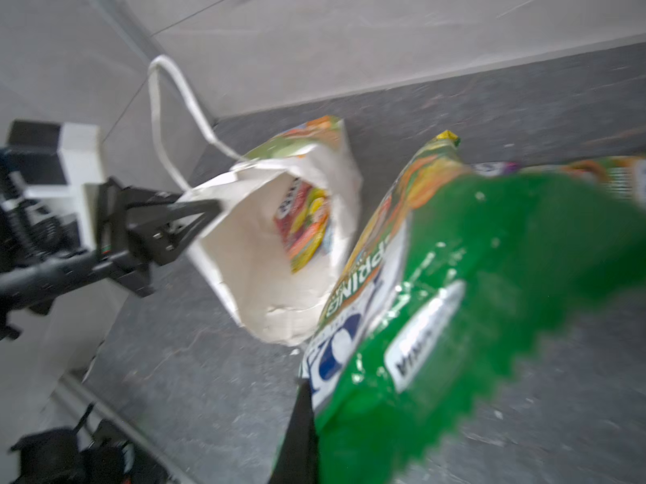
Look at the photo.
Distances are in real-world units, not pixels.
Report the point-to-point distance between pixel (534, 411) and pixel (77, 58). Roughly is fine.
97 cm

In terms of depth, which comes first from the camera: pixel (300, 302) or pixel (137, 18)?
Pixel (300, 302)

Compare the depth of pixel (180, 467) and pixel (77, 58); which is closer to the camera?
Pixel (180, 467)

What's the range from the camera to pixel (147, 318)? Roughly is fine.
56 cm

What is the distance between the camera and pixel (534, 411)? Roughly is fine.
28 cm

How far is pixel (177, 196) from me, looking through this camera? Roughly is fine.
26 cm

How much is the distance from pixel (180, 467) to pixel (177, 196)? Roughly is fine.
39 cm

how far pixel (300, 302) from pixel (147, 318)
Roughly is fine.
38 cm

